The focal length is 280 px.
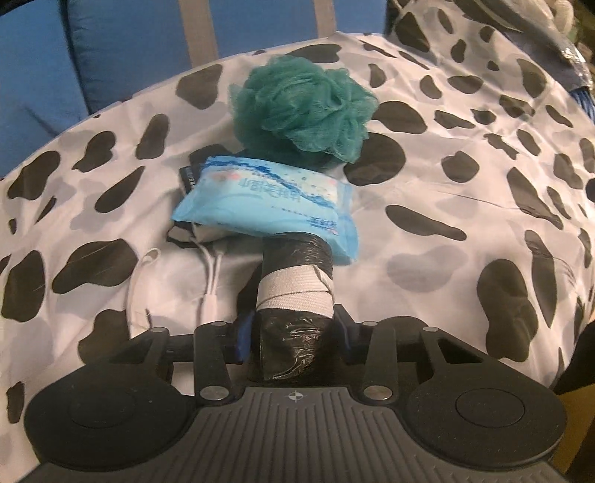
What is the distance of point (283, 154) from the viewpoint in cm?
22.1

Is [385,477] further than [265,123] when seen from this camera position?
No

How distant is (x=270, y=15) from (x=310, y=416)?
488 mm

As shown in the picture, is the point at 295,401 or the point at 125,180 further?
the point at 125,180

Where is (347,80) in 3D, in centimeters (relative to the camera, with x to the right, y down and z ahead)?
(4.7, -15.0, 21.2)

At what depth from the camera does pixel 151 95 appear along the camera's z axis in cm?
31.0

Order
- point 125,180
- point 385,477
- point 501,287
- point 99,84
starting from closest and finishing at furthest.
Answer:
point 385,477 → point 501,287 → point 125,180 → point 99,84

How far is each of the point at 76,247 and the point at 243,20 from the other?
1.262 feet

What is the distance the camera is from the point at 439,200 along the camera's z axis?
21.8 centimetres

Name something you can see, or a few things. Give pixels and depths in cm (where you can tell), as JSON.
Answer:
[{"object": "black plastic roll", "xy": [296, 297], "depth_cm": 13.1}, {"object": "teal mesh bath pouf", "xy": [303, 112]}, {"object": "white looped cord", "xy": [210, 307]}]

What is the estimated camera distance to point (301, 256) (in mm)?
148

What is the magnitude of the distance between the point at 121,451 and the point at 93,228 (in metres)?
0.23

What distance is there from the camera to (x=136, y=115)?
300 millimetres

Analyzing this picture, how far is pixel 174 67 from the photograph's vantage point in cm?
31.2

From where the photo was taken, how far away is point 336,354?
0.12 m

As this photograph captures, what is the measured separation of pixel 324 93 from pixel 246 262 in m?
0.14

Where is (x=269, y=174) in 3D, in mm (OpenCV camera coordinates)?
(-19, -55, 202)

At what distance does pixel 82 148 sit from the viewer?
0.27 metres
